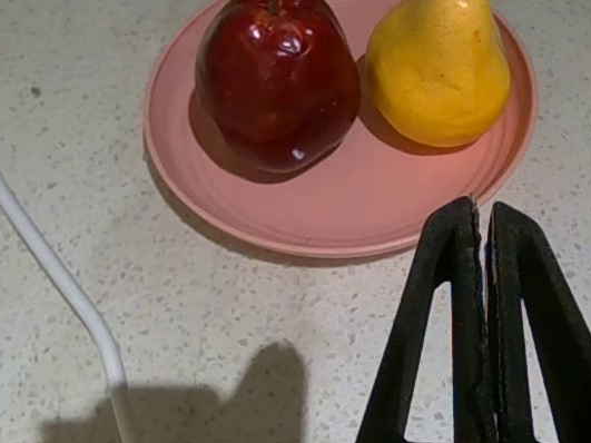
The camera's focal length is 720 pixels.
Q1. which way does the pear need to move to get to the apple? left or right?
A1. left

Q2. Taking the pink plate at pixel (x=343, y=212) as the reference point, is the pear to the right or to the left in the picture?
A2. right

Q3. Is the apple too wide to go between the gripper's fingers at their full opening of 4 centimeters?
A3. yep

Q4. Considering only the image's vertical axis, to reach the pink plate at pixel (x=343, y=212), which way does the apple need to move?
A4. down

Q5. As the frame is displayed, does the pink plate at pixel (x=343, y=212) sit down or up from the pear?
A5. down

